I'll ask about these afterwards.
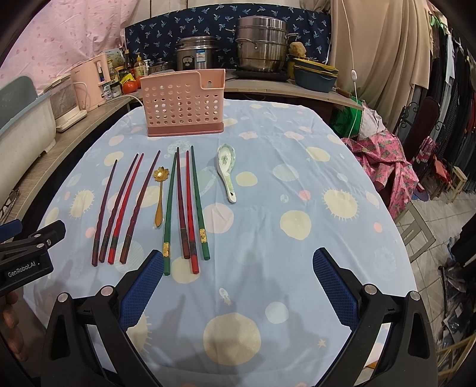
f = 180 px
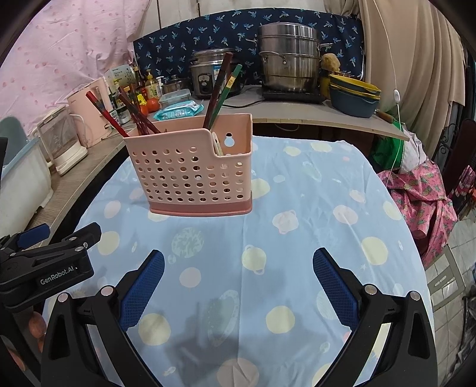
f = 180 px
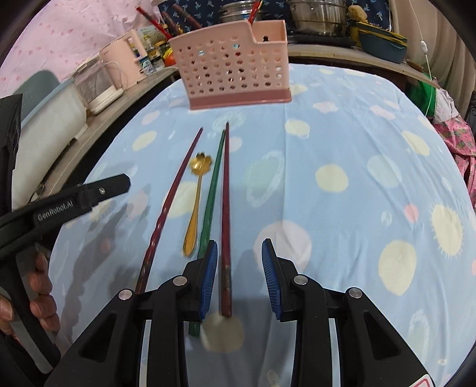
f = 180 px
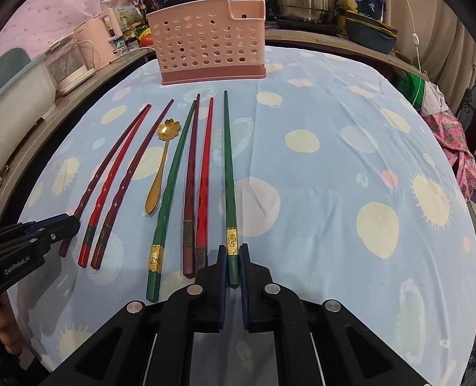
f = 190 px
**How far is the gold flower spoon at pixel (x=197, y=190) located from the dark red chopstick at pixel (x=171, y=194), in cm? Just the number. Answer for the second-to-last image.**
3.1

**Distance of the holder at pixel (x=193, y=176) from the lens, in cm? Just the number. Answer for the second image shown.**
24.8

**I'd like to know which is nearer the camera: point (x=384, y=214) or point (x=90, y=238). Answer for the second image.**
point (x=90, y=238)

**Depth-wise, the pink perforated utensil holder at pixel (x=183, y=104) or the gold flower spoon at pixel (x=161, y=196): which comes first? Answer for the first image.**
gold flower spoon

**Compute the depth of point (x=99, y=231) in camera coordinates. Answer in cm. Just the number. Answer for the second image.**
13.6

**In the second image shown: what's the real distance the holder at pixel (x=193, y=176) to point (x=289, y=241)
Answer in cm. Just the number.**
16.3

